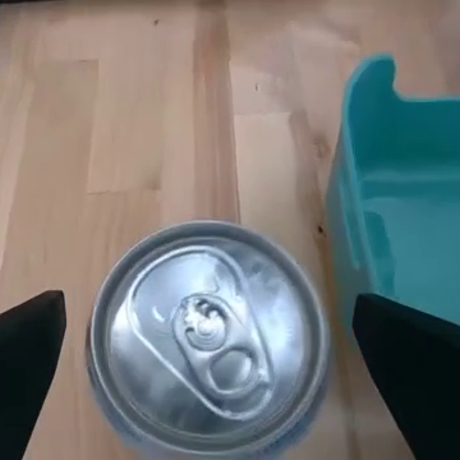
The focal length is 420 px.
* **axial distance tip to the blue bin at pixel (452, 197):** 129 mm
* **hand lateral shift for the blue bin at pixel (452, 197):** right by 148 mm
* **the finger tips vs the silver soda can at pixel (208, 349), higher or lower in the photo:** higher
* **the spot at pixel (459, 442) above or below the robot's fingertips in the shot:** below
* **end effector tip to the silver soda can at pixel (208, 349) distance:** 18 mm
